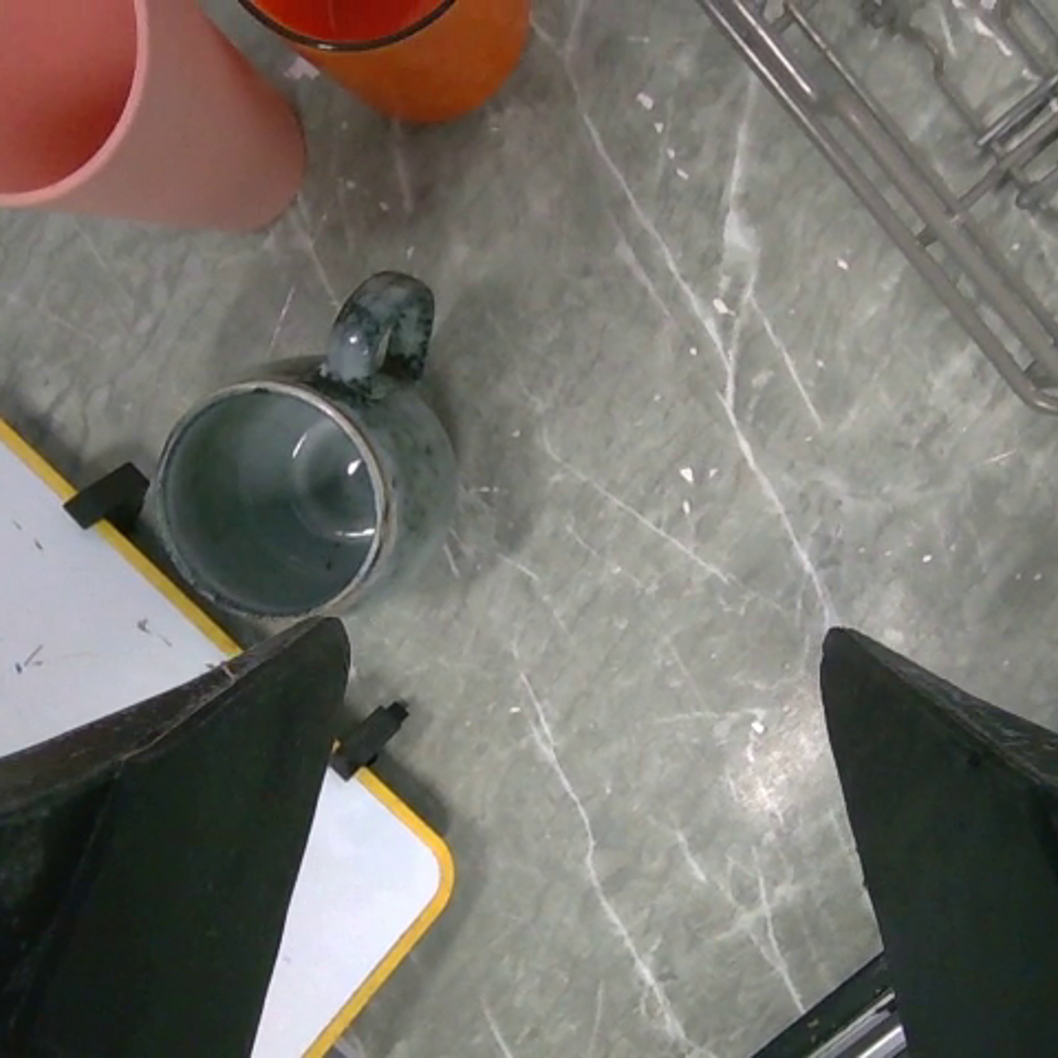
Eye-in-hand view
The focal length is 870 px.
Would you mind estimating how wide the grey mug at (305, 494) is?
4.0 inches
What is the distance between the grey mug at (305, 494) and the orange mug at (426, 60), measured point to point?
6.8 inches
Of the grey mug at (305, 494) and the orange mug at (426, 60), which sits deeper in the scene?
the grey mug
